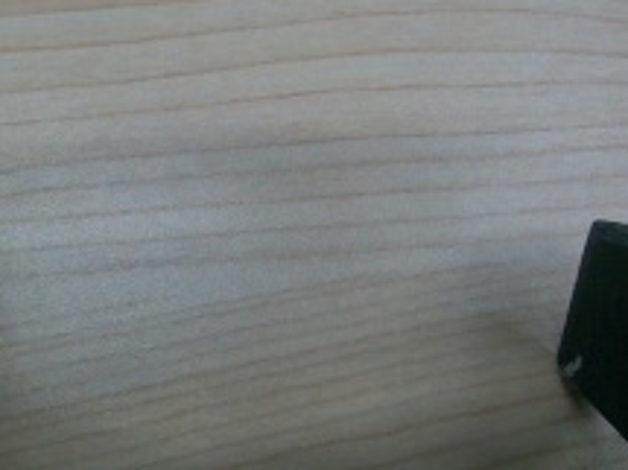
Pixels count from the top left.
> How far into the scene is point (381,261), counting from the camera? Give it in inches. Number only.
4.2
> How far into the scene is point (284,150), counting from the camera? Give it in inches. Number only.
4.4
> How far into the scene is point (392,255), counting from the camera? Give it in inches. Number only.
4.2
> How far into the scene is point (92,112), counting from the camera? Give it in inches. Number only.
4.2
